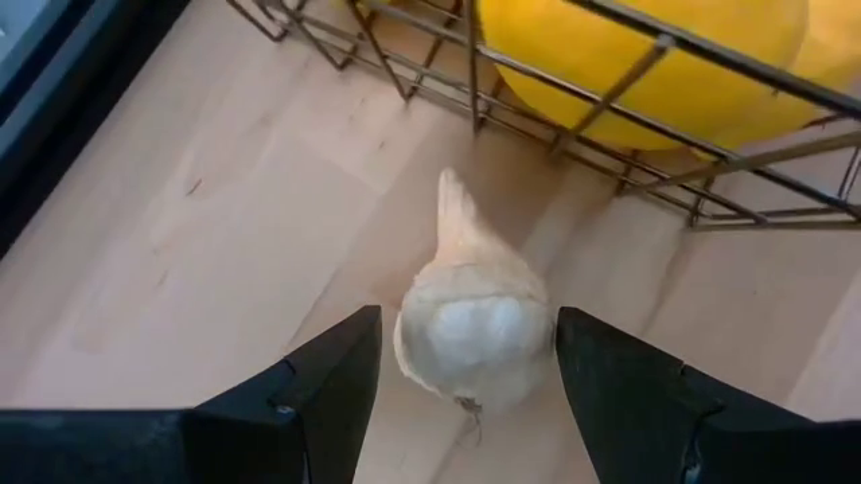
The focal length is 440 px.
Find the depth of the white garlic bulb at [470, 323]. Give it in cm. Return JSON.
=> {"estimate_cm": 10.5}
